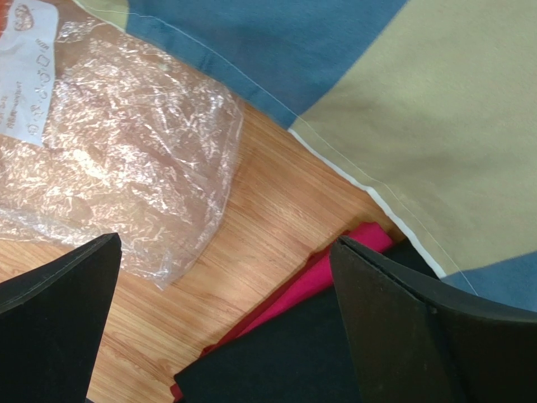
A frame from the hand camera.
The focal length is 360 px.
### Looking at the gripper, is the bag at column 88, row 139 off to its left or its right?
I'd say left.

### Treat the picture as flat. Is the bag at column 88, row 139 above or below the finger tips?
The bag at column 88, row 139 appears above the finger tips in the picture.

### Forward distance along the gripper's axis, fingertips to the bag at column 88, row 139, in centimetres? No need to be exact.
20 centimetres ahead.

